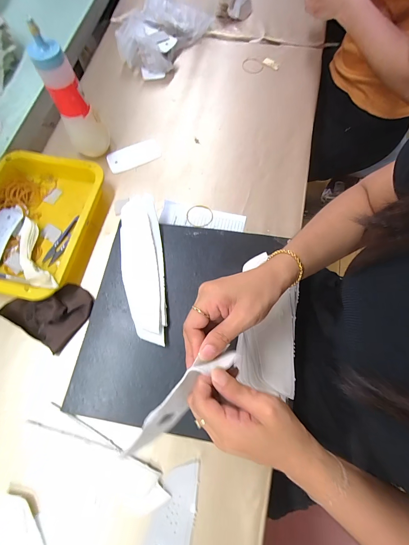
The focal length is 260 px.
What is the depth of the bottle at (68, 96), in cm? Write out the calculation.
Edge pixels: (27, 19), (102, 156)
Real size across the view ≈ 26.1 cm
Size in pixels = √((102 - 27)² + (156 - 19)²) = 156 px
Depth = focal length · real size / size in pixels = 260 · 26.1 / 156 = 43.5 cm
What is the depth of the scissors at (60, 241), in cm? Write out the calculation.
Edge pixels: (78, 215), (43, 263)
Real size across the view ≈ 10.2 cm
Size in pixels = √((78 - 43)² + (263 - 215)²) = 59 px
Depth = focal length · real size / size in pixels = 260 · 10.2 / 59 = 44.9 cm
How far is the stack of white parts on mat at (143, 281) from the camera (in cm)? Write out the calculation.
Edge pixels: (139, 196), (148, 342)
Real size across the view ≈ 22.8 cm
Size in pixels = √((148 - 139)² + (342 - 196)²) = 146 px
Depth = focal length · real size / size in pixels = 260 · 22.8 / 146 = 40.6 cm
